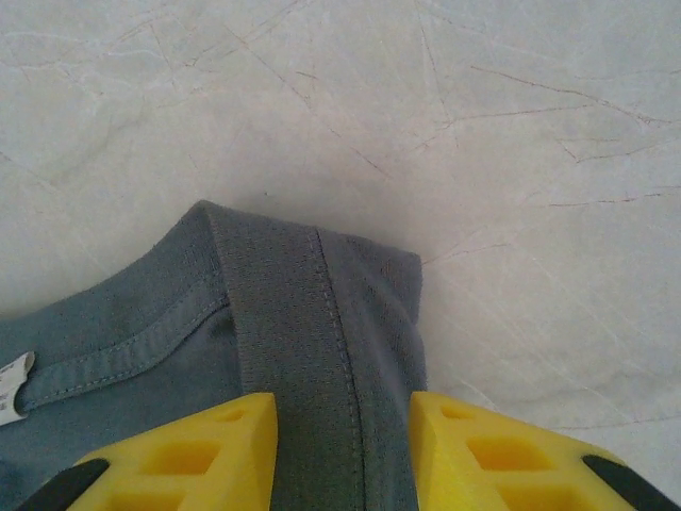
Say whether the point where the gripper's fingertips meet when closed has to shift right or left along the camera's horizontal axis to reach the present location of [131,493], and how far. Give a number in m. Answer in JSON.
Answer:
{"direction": "left", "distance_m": 0.030}

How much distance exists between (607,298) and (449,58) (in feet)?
0.296

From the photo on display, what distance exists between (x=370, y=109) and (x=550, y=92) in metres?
0.053

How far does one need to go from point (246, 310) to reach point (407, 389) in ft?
0.151

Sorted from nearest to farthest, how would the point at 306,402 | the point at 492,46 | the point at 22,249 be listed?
the point at 306,402 < the point at 492,46 < the point at 22,249

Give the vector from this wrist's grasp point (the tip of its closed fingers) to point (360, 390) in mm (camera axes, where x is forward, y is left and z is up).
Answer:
(2, -4, 5)

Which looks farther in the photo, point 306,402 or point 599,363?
point 599,363

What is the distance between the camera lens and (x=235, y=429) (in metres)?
0.074

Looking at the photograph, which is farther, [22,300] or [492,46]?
[22,300]

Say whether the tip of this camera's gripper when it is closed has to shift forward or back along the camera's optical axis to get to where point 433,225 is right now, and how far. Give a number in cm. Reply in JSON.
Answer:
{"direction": "forward", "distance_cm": 3.9}

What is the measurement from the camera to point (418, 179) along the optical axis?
0.130m

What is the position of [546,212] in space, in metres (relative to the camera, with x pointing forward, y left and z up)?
(0.129, -0.065, 0.014)

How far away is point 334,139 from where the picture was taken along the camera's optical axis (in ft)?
0.424

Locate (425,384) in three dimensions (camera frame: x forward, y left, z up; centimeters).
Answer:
(11.5, -2.5, -3.5)

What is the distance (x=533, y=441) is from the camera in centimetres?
6.8

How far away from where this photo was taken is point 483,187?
129mm

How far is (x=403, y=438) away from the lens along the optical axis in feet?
0.323

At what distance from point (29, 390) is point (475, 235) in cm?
13.6

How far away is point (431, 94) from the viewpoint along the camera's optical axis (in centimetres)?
12.5

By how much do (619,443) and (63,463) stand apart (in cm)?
17.6

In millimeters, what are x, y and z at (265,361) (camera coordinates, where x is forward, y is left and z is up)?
(94, 16, -24)

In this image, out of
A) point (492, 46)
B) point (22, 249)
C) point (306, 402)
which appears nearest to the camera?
point (306, 402)

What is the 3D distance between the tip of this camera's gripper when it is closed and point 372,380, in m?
0.010

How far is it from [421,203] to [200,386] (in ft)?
0.275

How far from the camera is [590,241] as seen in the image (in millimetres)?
130

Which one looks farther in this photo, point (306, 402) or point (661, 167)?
point (661, 167)

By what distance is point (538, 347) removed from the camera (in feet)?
0.449
